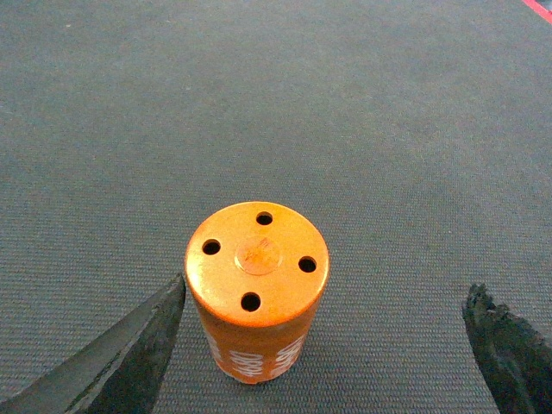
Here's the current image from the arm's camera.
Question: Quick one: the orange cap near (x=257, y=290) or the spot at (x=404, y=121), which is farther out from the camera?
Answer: spot at (x=404, y=121)

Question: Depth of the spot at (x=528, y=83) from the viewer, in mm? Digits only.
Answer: 366

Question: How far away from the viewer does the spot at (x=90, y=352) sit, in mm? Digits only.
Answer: 73

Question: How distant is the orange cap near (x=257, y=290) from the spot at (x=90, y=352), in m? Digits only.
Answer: 0.043

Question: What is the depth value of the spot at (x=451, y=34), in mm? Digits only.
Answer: 439

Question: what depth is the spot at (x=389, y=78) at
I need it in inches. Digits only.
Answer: 13.7

